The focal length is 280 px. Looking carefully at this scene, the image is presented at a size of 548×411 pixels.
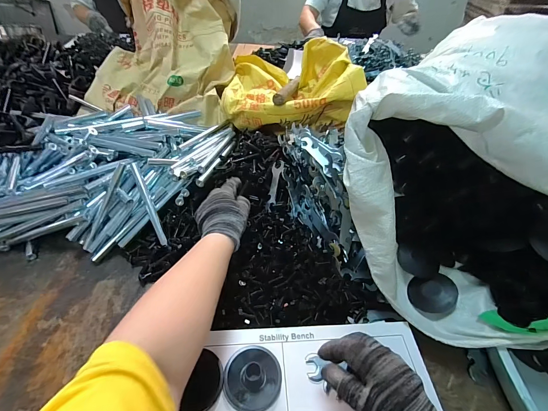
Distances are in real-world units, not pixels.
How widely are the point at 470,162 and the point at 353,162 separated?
0.594 feet

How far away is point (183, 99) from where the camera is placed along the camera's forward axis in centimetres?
71.3

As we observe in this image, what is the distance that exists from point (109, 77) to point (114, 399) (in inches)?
31.42

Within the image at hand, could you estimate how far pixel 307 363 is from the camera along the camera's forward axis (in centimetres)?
37.7

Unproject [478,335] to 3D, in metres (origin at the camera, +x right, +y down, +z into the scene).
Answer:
(0.286, 0.181, 0.392)

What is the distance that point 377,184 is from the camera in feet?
1.366

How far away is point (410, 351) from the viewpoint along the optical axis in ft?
1.299

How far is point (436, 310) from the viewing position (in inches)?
17.33

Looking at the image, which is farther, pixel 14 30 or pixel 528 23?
pixel 14 30

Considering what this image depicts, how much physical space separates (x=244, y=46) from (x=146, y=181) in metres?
1.151

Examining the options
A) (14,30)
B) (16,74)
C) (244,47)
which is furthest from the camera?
(244,47)

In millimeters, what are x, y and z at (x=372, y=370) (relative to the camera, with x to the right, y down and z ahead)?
(95, 158, 269)

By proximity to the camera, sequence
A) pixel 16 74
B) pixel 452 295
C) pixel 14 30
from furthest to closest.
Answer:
pixel 14 30 > pixel 16 74 > pixel 452 295

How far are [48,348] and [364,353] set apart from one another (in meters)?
0.440

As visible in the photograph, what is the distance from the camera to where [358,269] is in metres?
0.483

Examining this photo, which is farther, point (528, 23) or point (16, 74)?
point (16, 74)

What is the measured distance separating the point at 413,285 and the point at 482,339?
112mm

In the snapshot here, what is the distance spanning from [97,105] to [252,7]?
1887mm

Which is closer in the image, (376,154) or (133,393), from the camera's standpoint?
(133,393)

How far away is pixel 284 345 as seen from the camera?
15.46 inches

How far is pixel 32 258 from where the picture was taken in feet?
1.676

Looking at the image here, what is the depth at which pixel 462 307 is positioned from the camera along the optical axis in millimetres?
431

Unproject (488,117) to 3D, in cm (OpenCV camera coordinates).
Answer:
(25.7, -10.5, 33.6)
